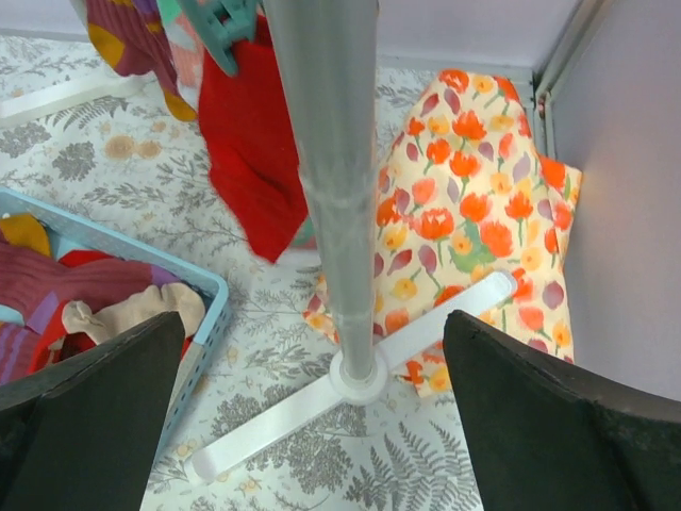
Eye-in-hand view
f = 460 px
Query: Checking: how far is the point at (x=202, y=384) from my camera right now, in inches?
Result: 18.6 inches
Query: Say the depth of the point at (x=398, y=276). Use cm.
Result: 50.7 centimeters
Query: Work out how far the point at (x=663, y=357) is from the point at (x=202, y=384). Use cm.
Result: 42.2 centimeters
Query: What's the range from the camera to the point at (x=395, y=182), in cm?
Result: 55.0 centimeters
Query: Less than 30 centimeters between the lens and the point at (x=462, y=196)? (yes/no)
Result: no
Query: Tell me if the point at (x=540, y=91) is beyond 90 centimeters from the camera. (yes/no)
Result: no
